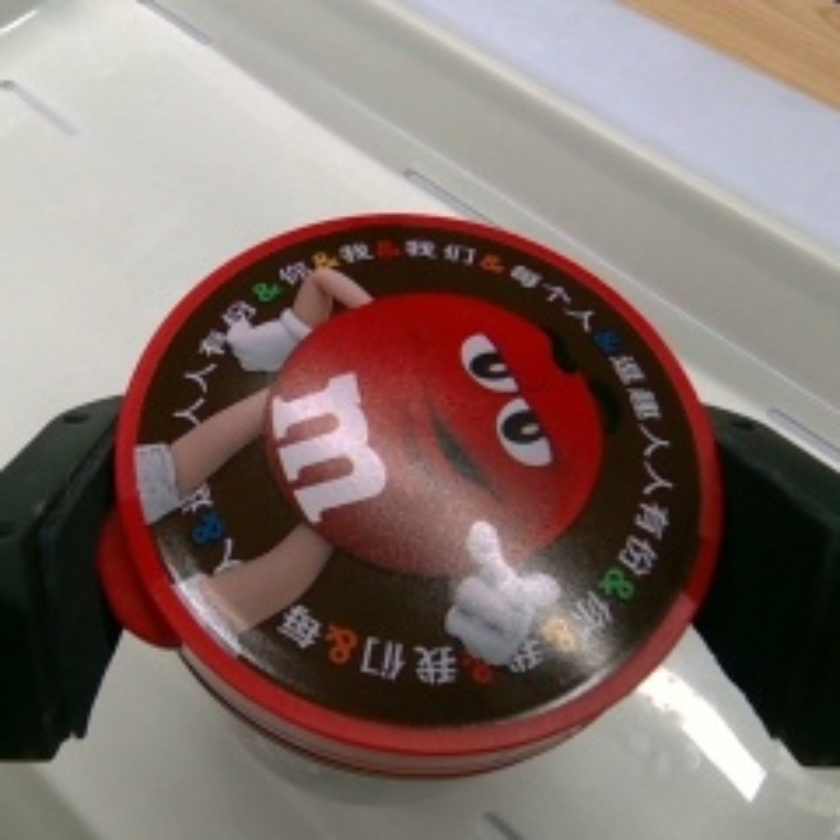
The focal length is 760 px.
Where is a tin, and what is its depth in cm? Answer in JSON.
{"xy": [414, 488], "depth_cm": 8.4}
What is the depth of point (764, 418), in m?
0.184
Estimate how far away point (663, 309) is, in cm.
19.5
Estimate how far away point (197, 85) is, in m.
0.230
